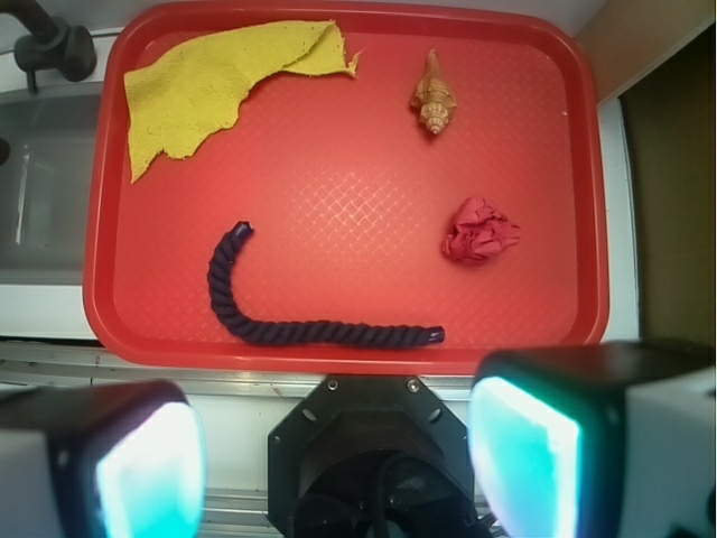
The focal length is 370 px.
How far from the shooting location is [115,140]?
0.981 feet

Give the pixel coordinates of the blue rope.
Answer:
(292,327)

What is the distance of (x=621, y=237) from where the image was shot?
0.315 metres

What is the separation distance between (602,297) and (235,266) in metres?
0.299

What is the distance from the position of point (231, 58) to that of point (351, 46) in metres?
0.106

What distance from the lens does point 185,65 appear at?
1.015 ft

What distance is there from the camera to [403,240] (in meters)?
0.305

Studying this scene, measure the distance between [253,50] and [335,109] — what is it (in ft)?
0.289

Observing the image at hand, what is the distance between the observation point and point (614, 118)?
0.324 meters

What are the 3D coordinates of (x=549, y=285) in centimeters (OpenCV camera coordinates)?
(17.5, 0.9, 30.3)

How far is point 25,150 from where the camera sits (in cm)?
31.3

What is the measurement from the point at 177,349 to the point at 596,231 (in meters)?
0.350

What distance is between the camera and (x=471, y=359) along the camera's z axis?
28.2 centimetres

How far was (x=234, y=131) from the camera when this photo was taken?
0.311m

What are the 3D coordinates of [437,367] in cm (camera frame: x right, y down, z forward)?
(7.3, 7.0, 27.7)
